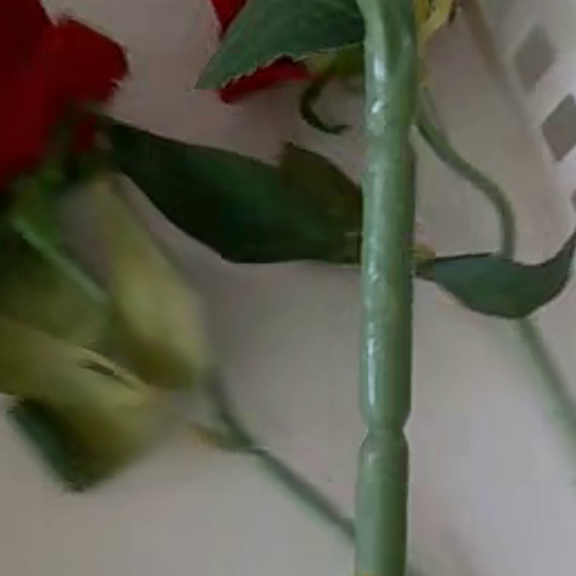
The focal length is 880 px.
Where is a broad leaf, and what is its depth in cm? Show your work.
Position in the image: (481, 284)
Edges: (498, 255), (511, 319)
Size in pixels = sqrt((511 - 498)^2 + (319 - 255)^2) = 65 px
True size ≈ 1.8 cm
Distance from the camera = focal length * true size / size in pixels = 880 * 1.8 / 65 = 24.4 cm
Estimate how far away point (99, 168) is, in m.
0.226
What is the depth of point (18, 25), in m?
0.206
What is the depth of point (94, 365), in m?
0.223
